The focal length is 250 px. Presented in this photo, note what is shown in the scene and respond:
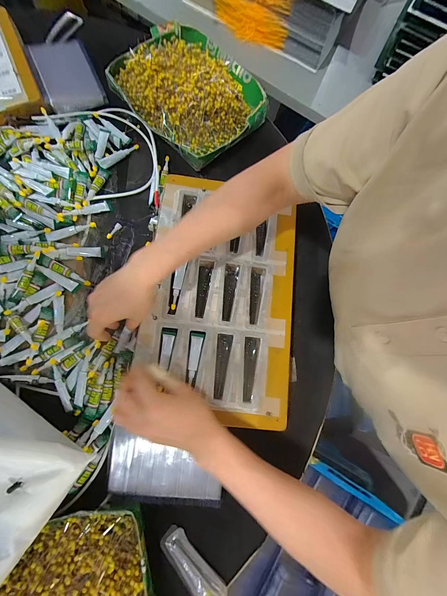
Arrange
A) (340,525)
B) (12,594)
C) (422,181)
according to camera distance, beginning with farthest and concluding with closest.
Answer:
1. (12,594)
2. (340,525)
3. (422,181)

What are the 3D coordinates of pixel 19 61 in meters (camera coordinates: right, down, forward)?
(-0.359, -0.417, 0.449)

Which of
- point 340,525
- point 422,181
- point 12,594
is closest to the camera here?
point 422,181

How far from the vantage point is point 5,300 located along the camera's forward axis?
38.7 cm

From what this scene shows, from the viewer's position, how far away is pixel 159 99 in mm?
479

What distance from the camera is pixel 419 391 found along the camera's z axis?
200 mm

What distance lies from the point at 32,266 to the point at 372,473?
0.890 meters

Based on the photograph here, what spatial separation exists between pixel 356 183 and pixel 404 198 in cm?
4.2

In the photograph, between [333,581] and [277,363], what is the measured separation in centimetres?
22.3

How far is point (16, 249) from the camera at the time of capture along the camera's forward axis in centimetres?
39.9

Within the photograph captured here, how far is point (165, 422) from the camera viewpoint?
0.277 meters

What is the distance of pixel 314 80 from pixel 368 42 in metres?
0.260

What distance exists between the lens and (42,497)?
0.945 ft

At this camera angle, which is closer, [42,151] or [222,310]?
[222,310]

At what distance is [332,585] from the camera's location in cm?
24.7

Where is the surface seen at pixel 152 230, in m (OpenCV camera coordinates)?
(-0.118, -0.113, 0.424)

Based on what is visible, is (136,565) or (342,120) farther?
(136,565)

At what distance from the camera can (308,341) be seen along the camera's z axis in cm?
42.3

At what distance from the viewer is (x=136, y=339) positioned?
0.373 metres

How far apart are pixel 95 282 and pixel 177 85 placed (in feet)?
1.301

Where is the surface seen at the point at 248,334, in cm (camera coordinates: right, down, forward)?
(3.8, 5.5, 38.5)

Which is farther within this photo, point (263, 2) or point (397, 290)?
point (263, 2)

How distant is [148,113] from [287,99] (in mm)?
298
